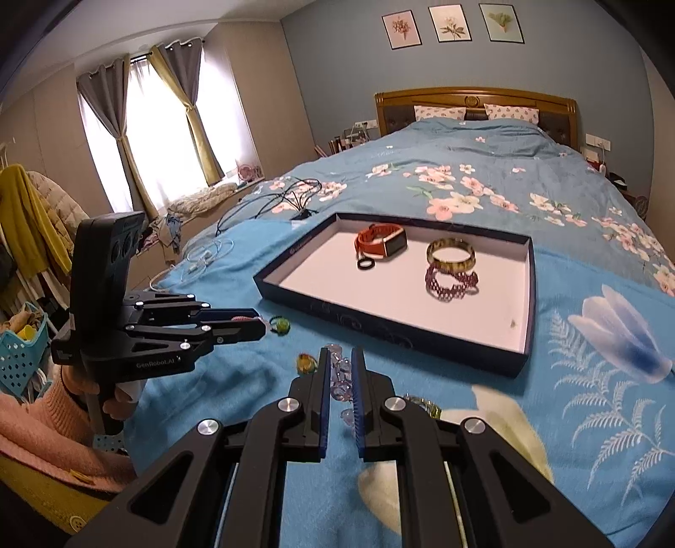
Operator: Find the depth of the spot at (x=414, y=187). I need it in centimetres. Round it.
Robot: 61 centimetres
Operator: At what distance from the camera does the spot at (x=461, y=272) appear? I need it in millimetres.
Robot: 272 millimetres
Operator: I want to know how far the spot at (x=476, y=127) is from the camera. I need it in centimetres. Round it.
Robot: 136 centimetres
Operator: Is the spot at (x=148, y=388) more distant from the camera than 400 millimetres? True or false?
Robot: false
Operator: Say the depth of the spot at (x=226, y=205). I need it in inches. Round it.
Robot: 83 inches
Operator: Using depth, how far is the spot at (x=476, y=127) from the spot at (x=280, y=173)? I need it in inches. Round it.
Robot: 78 inches
